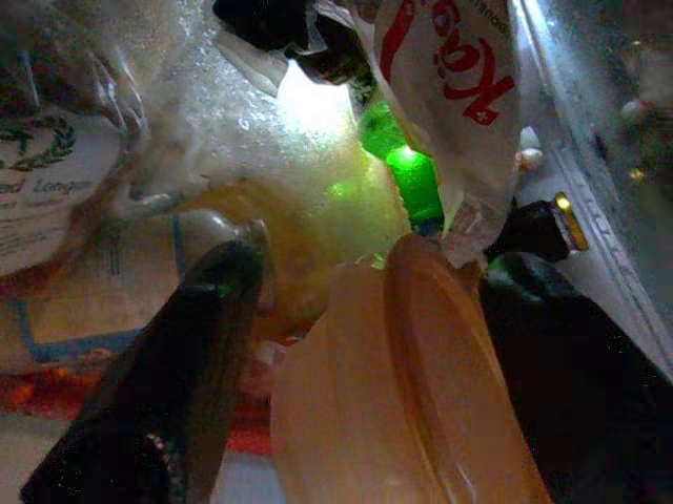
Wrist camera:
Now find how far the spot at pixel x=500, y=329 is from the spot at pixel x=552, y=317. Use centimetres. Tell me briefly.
It comes to 2 cm.
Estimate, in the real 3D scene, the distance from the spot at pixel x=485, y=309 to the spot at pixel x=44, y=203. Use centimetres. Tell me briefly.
14 cm
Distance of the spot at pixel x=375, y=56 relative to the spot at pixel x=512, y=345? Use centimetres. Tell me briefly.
Somewhere around 17 cm.
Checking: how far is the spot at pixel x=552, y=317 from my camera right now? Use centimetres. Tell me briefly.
The spot at pixel x=552, y=317 sits about 7 cm away.
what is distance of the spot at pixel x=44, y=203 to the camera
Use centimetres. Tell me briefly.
I'd estimate 14 cm.
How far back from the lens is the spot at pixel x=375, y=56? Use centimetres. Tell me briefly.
Looks like 21 cm.
